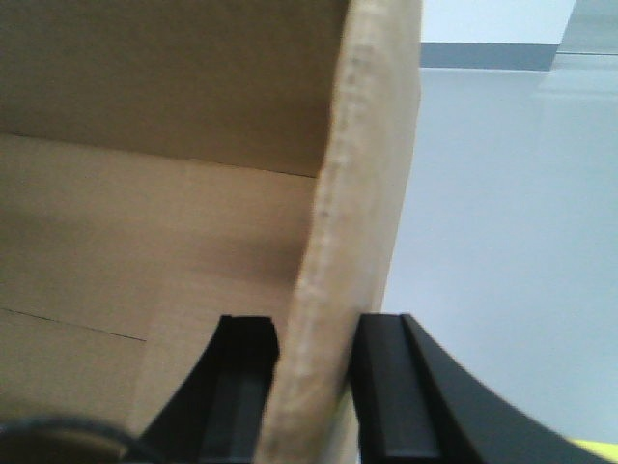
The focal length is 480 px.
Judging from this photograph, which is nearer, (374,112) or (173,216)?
(374,112)

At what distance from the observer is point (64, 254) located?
0.35 meters

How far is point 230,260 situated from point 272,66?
177mm

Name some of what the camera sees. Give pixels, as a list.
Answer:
- grey band (483, 57)
- table (502, 243)

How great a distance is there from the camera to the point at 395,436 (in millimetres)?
76

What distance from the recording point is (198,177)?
0.35 meters

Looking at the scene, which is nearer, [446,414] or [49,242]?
[446,414]

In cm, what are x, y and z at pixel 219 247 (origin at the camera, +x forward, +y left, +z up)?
(33.7, 6.2, -2.2)

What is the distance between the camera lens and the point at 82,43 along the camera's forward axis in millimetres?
199

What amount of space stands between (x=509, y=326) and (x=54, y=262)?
3.215 feet

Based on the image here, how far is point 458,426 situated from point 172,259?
0.965 ft

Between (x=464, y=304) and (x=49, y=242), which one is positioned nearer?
(x=49, y=242)

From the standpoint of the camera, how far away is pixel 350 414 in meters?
0.12

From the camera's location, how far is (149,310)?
0.34 meters

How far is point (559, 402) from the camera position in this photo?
1.06m

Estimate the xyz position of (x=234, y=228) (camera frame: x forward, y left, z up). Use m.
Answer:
(0.338, 0.052, -0.009)

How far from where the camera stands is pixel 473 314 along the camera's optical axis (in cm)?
106.8

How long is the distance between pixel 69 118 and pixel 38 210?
9.0 cm
